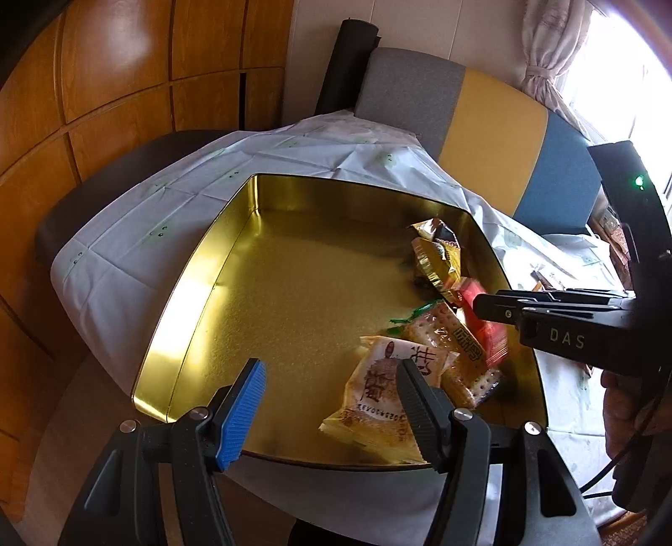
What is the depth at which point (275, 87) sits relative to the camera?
99.9cm

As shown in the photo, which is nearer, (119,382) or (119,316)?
(119,382)

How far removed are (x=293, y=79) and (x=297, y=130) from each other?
84.5 cm

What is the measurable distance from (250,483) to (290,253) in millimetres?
213

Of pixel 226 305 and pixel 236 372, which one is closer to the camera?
pixel 236 372

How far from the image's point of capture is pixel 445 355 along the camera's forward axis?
160mm

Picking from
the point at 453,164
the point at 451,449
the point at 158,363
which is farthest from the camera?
the point at 453,164

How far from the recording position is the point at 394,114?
79.5 cm

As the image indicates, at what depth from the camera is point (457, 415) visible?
0.069 meters

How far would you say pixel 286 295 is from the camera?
0.228m

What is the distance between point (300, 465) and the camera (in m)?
0.103

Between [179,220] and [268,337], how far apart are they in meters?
0.215

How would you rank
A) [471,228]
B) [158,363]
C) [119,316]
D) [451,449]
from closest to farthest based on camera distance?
[451,449] → [158,363] → [119,316] → [471,228]

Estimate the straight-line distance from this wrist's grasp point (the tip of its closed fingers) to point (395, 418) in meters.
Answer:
0.060

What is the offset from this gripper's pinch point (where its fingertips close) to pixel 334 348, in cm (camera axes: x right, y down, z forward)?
(0.4, 0.9, 7.0)

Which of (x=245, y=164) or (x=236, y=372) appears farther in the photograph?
(x=245, y=164)

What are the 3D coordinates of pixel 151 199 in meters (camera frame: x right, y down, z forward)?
(-0.281, -0.148, 0.316)

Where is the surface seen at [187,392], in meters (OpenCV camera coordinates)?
(-0.106, 0.074, 0.161)

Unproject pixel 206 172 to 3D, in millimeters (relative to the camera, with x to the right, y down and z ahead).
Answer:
(-214, -209, 375)

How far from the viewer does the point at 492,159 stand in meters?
0.740

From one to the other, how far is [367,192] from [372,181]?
129 millimetres

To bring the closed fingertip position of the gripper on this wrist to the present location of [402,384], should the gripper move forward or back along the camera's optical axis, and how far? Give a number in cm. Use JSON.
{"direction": "back", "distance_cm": 2.9}

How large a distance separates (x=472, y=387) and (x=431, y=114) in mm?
979

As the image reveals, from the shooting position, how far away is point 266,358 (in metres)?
0.189

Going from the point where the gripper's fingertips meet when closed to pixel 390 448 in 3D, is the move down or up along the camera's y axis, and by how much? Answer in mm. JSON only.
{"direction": "down", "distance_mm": 60}

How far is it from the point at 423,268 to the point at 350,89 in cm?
103.5

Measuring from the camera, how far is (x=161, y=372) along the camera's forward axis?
14.1 centimetres
